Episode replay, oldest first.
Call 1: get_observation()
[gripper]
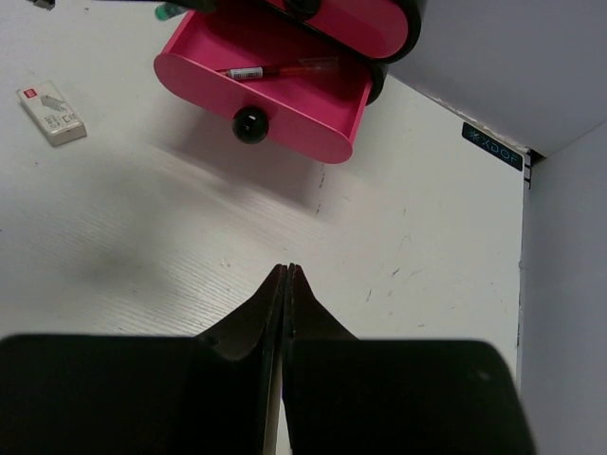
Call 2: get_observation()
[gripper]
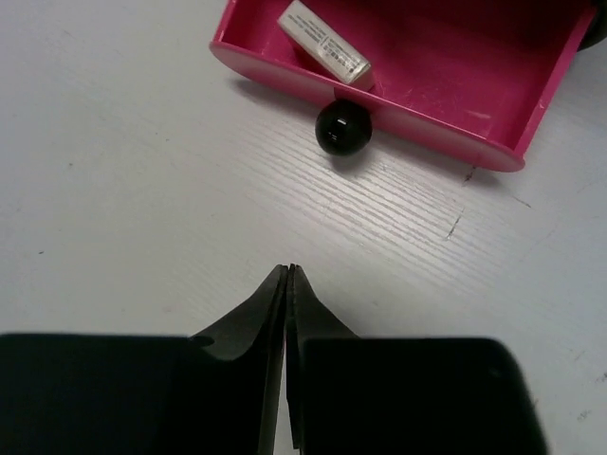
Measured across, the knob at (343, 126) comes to 3 cm.
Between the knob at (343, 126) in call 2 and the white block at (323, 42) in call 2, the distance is 5 cm.
